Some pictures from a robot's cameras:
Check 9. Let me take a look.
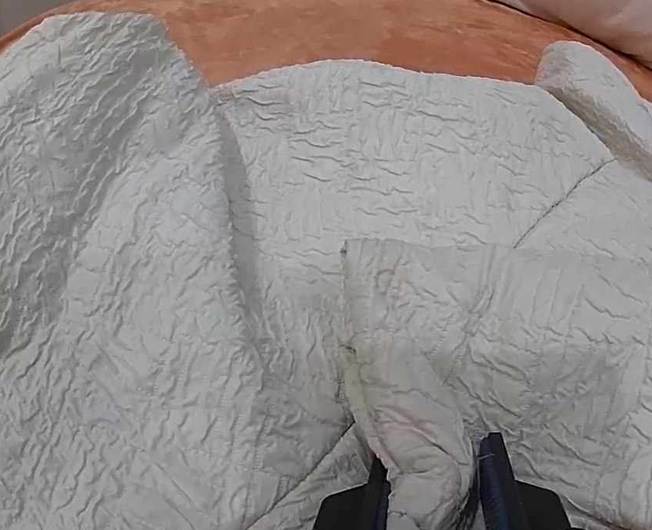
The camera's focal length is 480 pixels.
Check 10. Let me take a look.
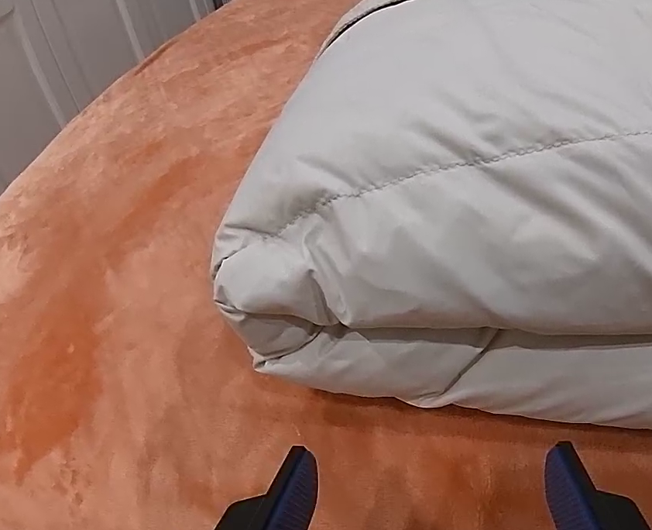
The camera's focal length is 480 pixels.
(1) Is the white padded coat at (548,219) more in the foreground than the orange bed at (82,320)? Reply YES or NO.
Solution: YES
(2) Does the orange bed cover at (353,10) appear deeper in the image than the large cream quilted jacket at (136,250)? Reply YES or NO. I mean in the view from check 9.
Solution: YES
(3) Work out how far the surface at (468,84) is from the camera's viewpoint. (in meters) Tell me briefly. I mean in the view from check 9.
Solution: 0.200 m, roughly.
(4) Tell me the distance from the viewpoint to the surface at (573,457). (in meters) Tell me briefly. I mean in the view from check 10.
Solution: Around 0.090 m.
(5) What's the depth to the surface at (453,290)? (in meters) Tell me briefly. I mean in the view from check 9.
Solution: Estimated at 0.123 m.
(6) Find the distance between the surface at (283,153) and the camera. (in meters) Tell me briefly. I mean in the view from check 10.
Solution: Estimated at 0.147 m.
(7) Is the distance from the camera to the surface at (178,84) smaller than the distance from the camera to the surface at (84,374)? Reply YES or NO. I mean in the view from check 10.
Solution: NO
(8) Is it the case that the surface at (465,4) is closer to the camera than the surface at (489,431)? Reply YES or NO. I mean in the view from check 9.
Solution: NO
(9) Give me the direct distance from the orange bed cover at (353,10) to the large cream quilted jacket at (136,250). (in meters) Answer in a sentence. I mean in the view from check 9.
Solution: It comes to 0.367 m.
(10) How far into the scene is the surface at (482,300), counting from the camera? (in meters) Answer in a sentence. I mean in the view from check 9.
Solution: The camera is 0.121 m from the surface at (482,300).
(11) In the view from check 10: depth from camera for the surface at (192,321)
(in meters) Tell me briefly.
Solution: Looks like 0.239 m.
